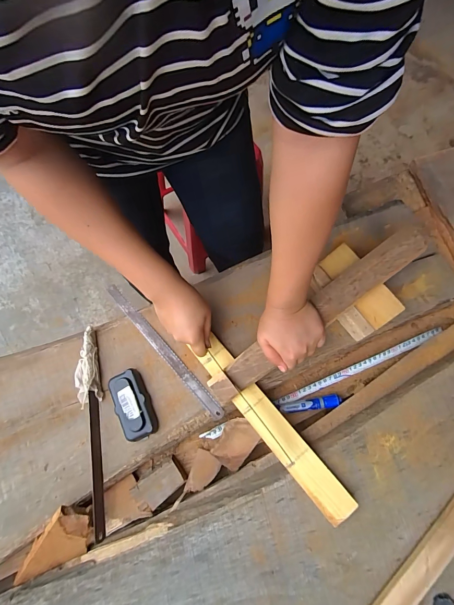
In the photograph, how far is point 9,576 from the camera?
46.3 cm

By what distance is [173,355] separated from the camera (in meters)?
0.519

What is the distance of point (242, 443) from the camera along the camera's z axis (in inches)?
19.63

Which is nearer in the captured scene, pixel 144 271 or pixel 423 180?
pixel 144 271

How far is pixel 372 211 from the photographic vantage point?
1.961 feet

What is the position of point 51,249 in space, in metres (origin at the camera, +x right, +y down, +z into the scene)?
(-0.750, -0.228, 1.311)

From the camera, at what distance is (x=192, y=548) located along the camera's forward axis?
43.6 centimetres

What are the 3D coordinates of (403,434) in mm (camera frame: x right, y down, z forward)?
(272, 204, 474)

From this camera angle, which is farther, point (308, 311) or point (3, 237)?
point (3, 237)

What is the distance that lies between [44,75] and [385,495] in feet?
1.998

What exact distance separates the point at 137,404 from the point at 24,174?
33.6cm

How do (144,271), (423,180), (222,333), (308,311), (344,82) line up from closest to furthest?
(344,82) → (144,271) → (308,311) → (222,333) → (423,180)

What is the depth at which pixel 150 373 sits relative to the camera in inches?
20.20

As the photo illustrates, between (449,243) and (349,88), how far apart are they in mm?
534

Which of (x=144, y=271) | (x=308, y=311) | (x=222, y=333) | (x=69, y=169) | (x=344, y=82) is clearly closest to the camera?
(x=344, y=82)

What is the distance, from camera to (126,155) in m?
0.440

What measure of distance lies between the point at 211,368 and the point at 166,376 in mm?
78

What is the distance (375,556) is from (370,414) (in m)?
0.191

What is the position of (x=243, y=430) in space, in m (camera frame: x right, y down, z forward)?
(0.027, 0.207, 0.499)

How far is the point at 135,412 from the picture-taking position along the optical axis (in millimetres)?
464

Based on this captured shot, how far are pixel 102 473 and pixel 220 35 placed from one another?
20.88 inches

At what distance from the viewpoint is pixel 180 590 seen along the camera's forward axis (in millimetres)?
424

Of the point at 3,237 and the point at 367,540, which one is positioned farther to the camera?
the point at 3,237
